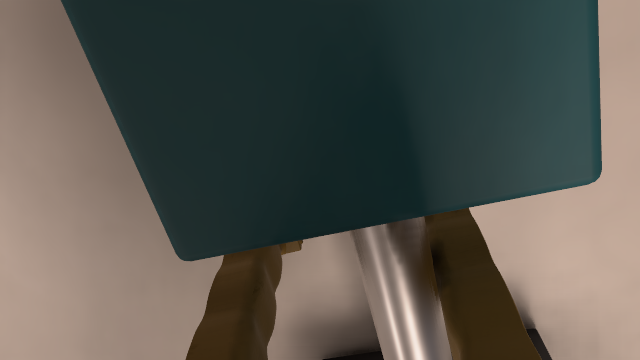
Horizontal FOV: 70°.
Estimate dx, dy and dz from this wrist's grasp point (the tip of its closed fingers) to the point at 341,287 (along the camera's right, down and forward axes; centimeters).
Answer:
(0.0, 5.1, 2.9)

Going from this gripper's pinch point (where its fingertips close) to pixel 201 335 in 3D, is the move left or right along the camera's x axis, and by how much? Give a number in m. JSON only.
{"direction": "left", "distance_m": 0.034}

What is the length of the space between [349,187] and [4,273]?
0.22m

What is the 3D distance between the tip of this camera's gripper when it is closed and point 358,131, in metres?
0.12

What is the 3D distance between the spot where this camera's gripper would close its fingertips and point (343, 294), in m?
0.06

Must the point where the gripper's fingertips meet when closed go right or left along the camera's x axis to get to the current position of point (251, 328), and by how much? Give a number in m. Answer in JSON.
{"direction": "left", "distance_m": 0.024}

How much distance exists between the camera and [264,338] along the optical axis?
10.4 centimetres

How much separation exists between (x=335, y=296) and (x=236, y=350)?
12.1cm

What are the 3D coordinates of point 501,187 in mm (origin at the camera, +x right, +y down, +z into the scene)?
(23, 1, 59)

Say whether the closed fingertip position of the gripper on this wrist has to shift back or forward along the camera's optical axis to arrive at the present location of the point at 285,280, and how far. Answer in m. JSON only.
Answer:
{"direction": "forward", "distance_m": 0.029}

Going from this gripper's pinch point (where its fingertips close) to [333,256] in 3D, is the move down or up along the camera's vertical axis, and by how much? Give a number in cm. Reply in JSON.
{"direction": "down", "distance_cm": 3.6}

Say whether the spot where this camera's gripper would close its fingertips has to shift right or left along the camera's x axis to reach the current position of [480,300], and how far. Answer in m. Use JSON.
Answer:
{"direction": "right", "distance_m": 0.019}

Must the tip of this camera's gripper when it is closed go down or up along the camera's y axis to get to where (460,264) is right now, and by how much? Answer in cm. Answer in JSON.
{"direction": "down", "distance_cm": 2.1}

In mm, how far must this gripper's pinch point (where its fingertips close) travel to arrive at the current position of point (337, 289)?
60

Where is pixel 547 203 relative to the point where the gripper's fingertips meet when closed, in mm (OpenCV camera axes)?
(79, 13, 6)

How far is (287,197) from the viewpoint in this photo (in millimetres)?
62

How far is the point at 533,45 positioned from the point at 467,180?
0.058 ft

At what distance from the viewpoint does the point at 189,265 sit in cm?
20.3

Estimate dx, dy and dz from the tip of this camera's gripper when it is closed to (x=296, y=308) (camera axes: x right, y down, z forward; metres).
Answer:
(-0.020, 0.062, 0.035)

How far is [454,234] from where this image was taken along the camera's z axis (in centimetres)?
10.2
